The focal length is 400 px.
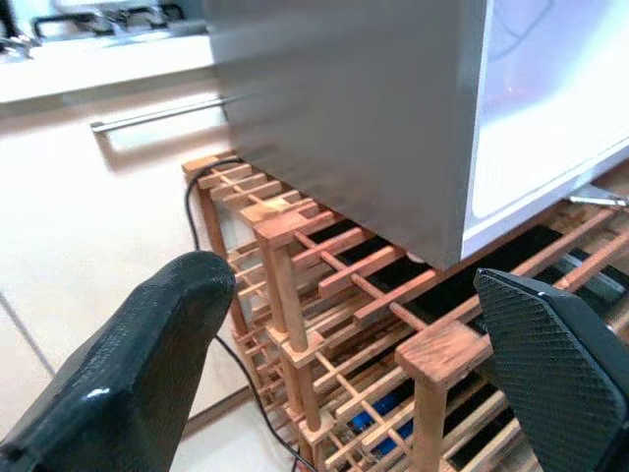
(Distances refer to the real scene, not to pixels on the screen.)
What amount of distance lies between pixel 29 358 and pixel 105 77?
440 millimetres

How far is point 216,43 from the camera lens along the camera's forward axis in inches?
19.83

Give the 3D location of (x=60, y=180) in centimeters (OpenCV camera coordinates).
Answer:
(-34.3, -7.8, 53.5)

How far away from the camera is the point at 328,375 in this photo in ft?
1.667

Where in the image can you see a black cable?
(193, 228)

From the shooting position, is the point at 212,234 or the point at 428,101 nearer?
the point at 428,101

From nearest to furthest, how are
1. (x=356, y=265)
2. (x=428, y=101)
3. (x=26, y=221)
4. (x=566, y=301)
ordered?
(x=566, y=301) → (x=428, y=101) → (x=356, y=265) → (x=26, y=221)

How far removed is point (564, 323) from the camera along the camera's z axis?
0.235 ft

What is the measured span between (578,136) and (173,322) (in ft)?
1.668

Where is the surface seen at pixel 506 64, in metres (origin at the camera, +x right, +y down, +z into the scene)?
(0.264, -0.243, 0.557)

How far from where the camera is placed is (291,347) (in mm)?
528

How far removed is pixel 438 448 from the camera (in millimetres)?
319

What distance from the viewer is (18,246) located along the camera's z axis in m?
0.544

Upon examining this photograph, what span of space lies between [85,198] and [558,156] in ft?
1.943

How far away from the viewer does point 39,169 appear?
1.700ft

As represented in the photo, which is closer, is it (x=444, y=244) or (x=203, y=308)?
(x=203, y=308)

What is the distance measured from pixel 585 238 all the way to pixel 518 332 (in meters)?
0.356

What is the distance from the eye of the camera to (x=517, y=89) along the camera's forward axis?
56.3 cm
